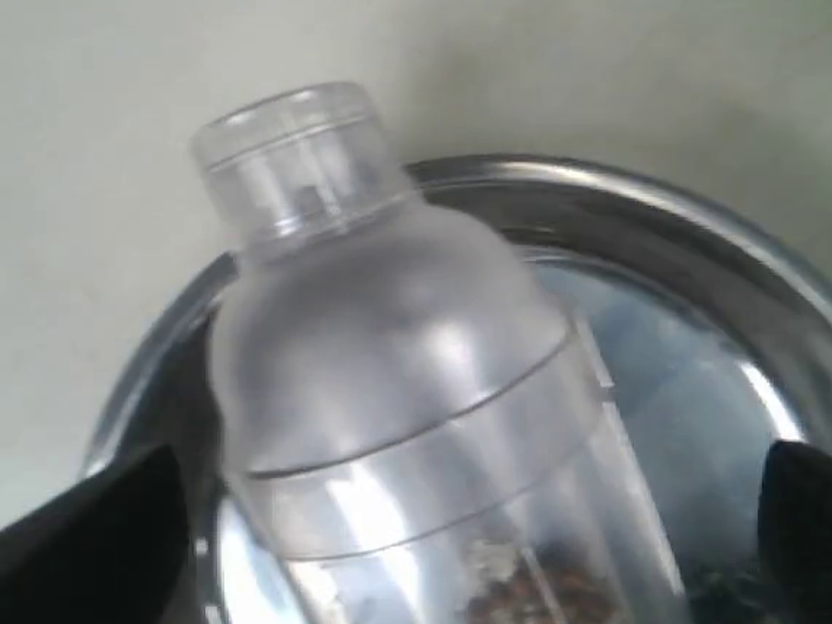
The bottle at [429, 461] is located 0.014 metres from the end effector's fingertips.
